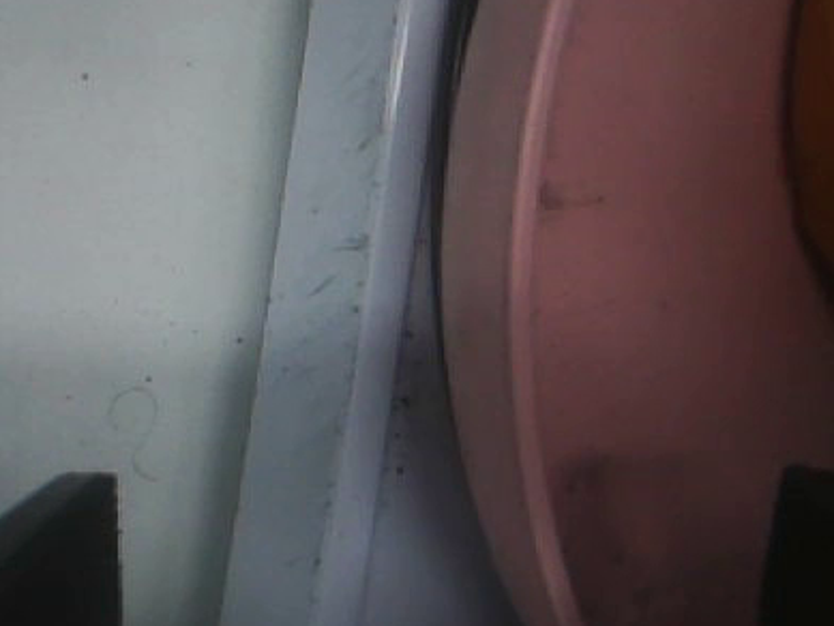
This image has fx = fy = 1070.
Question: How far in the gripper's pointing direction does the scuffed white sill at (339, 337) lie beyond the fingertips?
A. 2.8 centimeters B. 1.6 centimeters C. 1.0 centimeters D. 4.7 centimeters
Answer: D

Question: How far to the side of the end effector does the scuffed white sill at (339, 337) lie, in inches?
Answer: left by 0.6 inches

